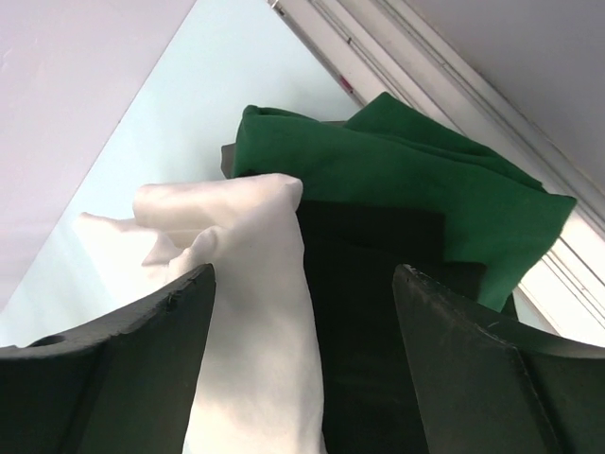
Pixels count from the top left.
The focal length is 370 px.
est. distance the dark green t-shirt at (425, 180) to the spot at pixel (561, 272):
13.0 centimetres
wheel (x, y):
Not in frame
the spot at pixel (153, 141) depth from viewpoint:
42.6 centimetres
